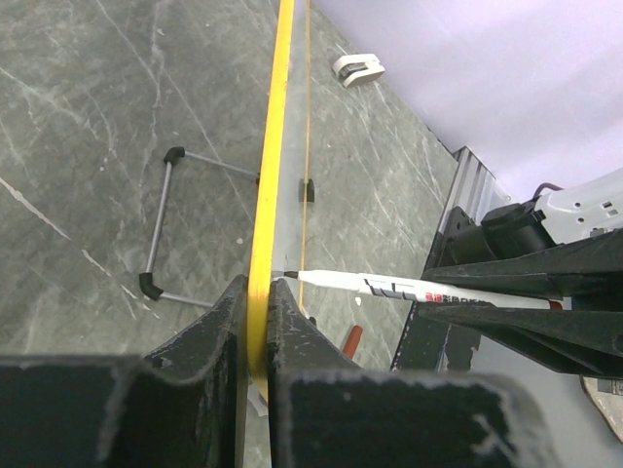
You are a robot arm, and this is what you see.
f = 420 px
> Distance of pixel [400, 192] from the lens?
25.2 in.
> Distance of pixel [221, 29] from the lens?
21.2 in.
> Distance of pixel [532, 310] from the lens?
7.1 in.
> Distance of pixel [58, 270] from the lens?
12.0 in.
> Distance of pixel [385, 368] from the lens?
18.8 in.
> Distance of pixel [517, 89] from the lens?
29.2 in.
